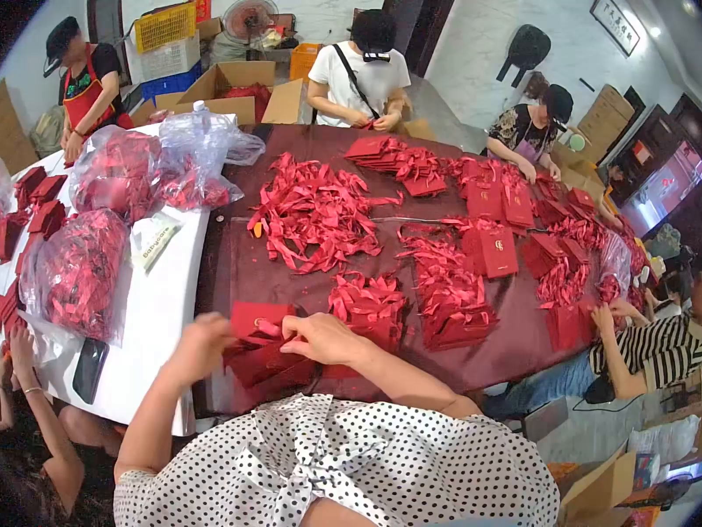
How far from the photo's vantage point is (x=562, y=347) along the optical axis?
65.8cm

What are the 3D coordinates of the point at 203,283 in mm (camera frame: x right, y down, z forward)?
(-351, 48, 569)

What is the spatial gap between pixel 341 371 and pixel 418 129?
2.04 m

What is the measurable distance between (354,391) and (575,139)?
395.8 cm

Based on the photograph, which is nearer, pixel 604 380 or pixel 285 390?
pixel 285 390

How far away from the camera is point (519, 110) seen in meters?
1.07

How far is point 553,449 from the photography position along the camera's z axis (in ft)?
3.57

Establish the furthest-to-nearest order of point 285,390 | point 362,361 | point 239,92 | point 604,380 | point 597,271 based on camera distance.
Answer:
point 239,92, point 597,271, point 604,380, point 285,390, point 362,361

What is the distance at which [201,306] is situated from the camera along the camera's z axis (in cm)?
55.3

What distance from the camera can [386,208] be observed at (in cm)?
80.4

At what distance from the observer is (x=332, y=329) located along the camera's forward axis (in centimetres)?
36.1

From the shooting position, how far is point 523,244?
30.58 inches

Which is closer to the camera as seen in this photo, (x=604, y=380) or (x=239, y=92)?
(x=604, y=380)

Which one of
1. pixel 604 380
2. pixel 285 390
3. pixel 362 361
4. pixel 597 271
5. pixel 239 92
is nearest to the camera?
pixel 362 361

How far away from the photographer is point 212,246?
618 mm

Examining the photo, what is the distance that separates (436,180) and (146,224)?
35.07 inches

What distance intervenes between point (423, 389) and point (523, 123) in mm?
1489

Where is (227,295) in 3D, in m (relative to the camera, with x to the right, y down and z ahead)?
(-0.287, 0.074, 0.574)

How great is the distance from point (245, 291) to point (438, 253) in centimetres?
48.4

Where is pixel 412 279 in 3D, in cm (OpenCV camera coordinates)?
(15.8, 4.3, 68.6)

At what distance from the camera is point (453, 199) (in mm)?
885

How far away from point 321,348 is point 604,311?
2.961 ft

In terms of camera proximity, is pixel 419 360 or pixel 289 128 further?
pixel 289 128
